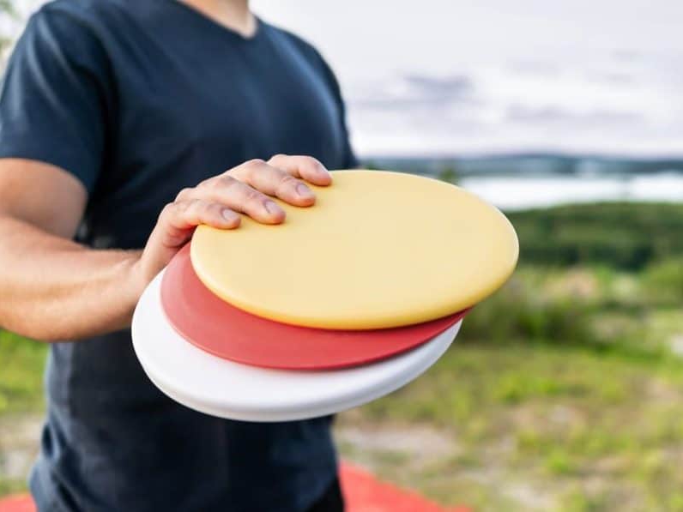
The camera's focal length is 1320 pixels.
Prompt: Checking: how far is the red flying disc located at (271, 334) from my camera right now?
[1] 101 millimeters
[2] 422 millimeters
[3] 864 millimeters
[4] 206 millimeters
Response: [3] 864 millimeters

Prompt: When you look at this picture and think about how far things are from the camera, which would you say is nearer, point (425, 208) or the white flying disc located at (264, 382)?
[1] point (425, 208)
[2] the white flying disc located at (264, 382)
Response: [2] the white flying disc located at (264, 382)

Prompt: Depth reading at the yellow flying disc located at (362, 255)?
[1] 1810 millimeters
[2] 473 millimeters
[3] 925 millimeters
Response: [3] 925 millimeters

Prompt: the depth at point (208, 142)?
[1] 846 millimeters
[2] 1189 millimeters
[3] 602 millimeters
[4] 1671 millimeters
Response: [2] 1189 millimeters

